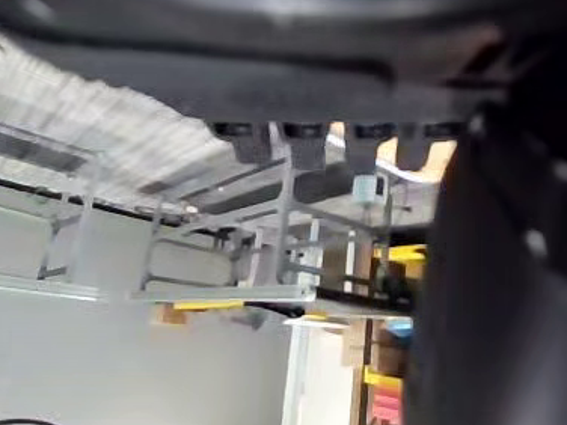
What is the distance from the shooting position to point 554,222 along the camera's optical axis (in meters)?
0.043

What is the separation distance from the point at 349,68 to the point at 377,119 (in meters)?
0.017

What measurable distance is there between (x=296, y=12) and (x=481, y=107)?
27 mm

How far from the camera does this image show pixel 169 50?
0.054 metres

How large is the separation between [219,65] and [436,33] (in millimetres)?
25

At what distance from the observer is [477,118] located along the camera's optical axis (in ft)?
0.181

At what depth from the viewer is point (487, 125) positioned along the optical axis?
52 mm

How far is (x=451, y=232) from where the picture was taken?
55 millimetres

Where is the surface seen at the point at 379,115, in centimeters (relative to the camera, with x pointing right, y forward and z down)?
(1.4, 6.7, -1.5)

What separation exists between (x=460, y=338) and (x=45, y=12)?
59mm

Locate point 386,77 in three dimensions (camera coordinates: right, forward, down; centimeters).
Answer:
(1.3, 5.5, -1.7)

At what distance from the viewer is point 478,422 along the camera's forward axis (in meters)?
0.049

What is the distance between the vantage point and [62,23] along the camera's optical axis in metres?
0.052

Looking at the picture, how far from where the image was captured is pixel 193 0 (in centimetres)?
4.8

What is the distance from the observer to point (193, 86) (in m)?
0.062

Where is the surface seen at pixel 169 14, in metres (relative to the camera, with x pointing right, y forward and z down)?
(-0.012, 0.050, -0.021)
